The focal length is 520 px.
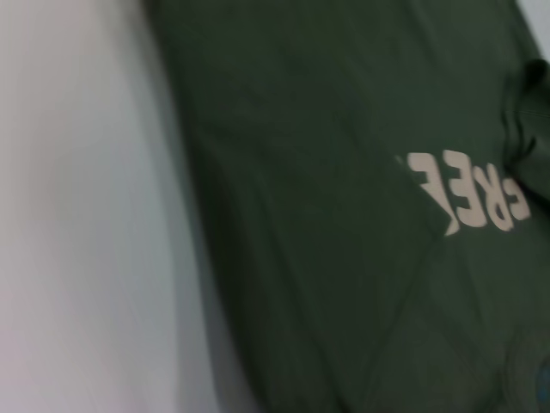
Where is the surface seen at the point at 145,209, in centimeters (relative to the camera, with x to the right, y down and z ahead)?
(-4.7, 0.0, 19.8)

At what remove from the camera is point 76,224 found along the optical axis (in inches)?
7.06

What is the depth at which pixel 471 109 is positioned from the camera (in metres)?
0.403

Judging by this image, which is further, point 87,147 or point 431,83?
point 431,83

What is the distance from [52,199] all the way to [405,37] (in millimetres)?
287

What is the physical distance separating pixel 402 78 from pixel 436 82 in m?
0.045

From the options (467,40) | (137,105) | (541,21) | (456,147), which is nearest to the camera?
(137,105)

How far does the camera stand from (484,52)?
1.505ft

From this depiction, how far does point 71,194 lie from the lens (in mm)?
181

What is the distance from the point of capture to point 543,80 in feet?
1.473

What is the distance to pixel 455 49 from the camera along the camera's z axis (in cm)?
42.3

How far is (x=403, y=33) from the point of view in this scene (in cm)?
37.6

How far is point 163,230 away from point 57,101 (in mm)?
59

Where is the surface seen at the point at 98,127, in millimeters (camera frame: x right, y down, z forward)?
(-63, -31, 196)

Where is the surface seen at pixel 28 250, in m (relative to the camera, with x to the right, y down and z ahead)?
(-0.076, 0.013, 0.166)

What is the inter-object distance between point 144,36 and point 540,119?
0.372 meters

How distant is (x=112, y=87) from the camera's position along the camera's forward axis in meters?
0.205

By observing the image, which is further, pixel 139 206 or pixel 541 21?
pixel 541 21

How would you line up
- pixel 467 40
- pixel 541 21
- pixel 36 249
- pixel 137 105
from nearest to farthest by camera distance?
pixel 36 249 → pixel 137 105 → pixel 467 40 → pixel 541 21

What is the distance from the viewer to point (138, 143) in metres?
0.206

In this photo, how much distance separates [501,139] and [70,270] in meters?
0.358

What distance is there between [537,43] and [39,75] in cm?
51.8

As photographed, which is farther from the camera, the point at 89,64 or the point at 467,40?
the point at 467,40
